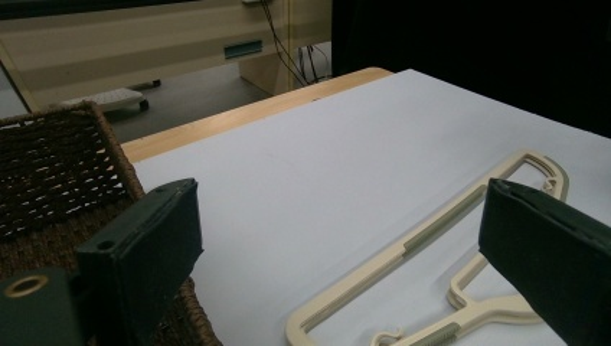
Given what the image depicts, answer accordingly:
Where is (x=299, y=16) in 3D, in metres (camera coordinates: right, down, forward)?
(-0.037, -0.838, 1.665)

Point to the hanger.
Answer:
(381, 265)

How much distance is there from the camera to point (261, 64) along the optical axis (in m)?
1.943

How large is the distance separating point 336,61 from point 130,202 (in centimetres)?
144.5

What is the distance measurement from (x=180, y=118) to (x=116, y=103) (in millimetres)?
333

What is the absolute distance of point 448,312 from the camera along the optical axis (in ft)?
0.864

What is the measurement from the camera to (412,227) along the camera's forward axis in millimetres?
338

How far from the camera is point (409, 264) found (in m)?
0.300

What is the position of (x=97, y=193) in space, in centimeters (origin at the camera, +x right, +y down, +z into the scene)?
(-22.8, 2.2, 33.9)

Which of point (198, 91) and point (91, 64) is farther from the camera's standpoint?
point (198, 91)

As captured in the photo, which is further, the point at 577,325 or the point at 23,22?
the point at 23,22

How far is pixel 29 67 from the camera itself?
3.608 feet

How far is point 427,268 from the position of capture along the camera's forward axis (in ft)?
0.973

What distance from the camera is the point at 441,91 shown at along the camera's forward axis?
616 millimetres

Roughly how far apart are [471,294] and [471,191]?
0.147 meters

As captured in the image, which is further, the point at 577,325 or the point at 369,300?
the point at 369,300

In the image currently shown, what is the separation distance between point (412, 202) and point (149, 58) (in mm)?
1355

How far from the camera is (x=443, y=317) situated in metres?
0.260
